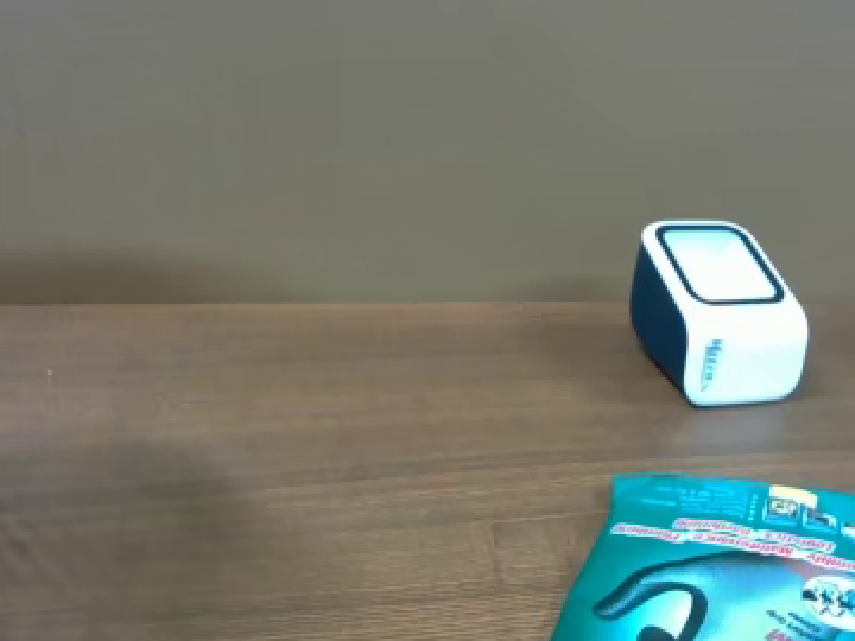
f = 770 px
which way should the white barcode scanner move sideways to be horizontally centered in the image? one word please. -> left
Given a 20 centimeters finger opening, is the white barcode scanner too wide? -> no
